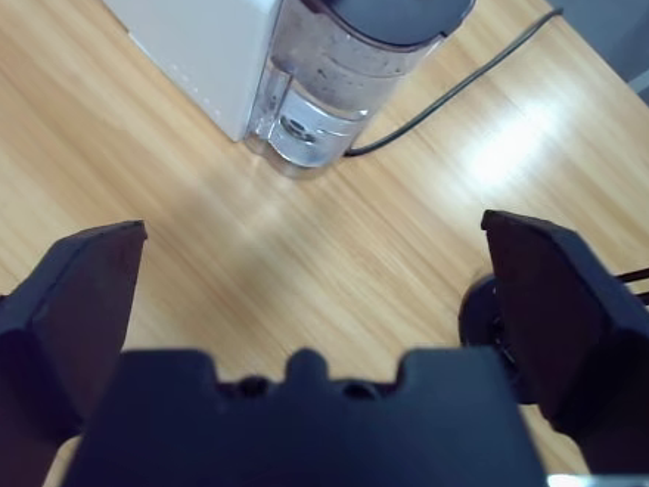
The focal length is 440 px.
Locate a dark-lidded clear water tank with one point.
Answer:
[373, 36]

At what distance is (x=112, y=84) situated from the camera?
335 millimetres

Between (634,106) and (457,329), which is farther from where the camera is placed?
(634,106)

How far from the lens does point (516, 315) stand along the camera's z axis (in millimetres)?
104

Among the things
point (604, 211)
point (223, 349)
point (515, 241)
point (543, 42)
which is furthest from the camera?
point (543, 42)

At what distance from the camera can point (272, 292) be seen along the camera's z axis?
329 millimetres

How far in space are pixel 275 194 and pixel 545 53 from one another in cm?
36.5

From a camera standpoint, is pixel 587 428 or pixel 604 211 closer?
pixel 587 428

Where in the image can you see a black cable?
(469, 78)

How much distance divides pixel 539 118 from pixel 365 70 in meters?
0.318

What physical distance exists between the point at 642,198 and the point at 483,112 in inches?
8.03

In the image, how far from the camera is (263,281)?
1.081 feet

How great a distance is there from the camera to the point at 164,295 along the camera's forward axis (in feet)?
0.997

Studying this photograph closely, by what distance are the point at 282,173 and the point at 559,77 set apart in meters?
0.349

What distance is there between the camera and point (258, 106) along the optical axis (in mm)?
306

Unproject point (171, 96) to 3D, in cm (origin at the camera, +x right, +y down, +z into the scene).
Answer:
(-12.3, -11.8, 34.7)

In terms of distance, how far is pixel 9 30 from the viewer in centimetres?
32.1

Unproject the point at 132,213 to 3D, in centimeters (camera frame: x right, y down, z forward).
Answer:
(-14.0, -2.2, 31.2)

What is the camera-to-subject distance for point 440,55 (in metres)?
0.451
